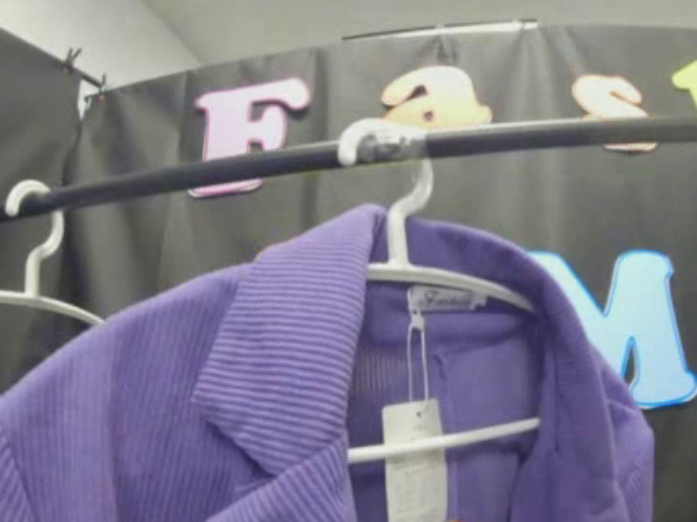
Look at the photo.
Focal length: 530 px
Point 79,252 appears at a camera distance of 1.088 metres.
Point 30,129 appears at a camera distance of 1.126 metres.
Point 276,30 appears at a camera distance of 2.861 metres.
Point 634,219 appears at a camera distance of 0.806 metres.
